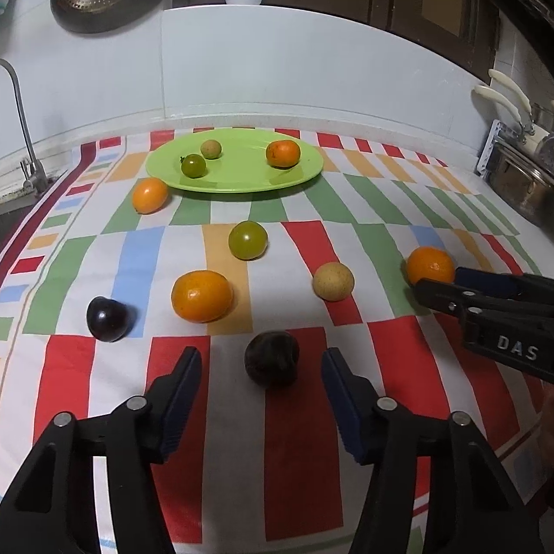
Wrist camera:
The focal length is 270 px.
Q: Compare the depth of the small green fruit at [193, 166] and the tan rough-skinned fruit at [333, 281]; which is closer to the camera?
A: It looks like the tan rough-skinned fruit is nearer.
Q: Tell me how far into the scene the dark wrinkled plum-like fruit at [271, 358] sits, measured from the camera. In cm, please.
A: The dark wrinkled plum-like fruit at [271, 358] sits about 12.1 cm away.
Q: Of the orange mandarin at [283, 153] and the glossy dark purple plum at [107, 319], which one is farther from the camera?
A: The orange mandarin lies farther out.
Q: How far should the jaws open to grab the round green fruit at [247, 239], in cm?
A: Something like 2.9 cm.
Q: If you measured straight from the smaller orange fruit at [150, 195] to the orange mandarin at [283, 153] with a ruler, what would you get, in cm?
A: Somewhere around 15.6 cm.
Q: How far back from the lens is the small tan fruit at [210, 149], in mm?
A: The depth is 300 mm.
